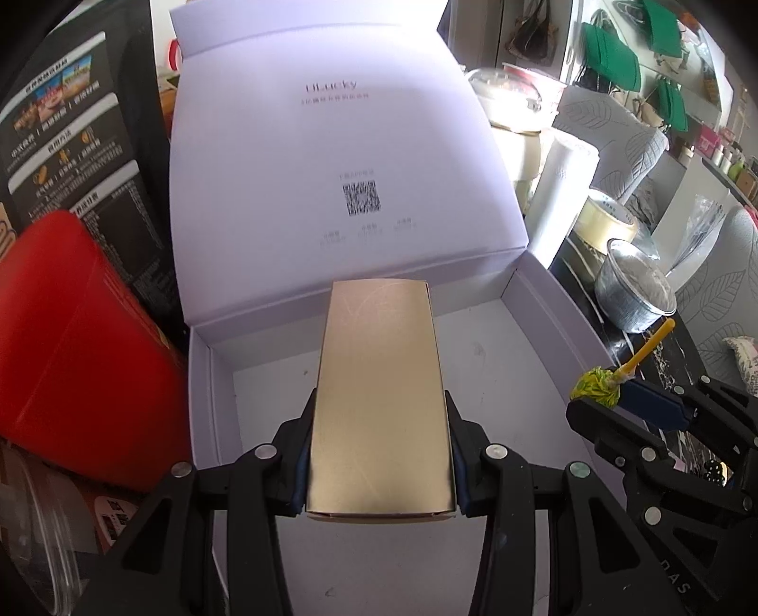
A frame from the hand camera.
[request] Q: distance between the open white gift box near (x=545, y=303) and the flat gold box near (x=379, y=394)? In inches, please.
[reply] ~5.7 in
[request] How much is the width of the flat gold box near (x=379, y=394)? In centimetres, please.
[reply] ~4.3 cm
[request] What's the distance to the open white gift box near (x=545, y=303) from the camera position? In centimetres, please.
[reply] ~17.5 cm
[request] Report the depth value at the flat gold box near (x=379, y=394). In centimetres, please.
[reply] ~9.4 cm
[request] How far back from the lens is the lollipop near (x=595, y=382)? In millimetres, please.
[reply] ~104 mm
